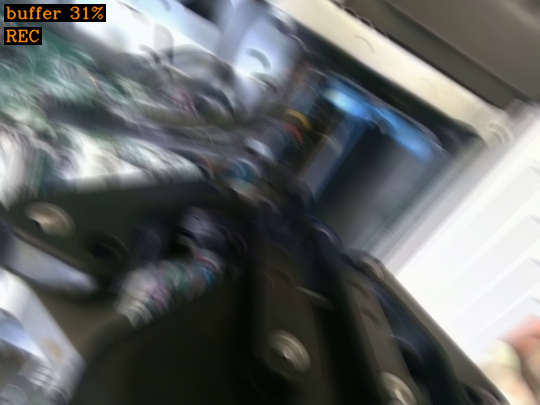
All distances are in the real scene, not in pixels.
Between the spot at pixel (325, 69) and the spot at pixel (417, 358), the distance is 120 millimetres.
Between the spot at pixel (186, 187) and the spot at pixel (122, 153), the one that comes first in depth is the spot at pixel (186, 187).
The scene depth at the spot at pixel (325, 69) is 150 millimetres.
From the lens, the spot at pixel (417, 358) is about 90 millimetres away.
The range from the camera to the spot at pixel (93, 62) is 271 millimetres.
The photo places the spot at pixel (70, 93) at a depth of 283 millimetres.
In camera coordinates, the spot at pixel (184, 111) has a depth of 277 millimetres.
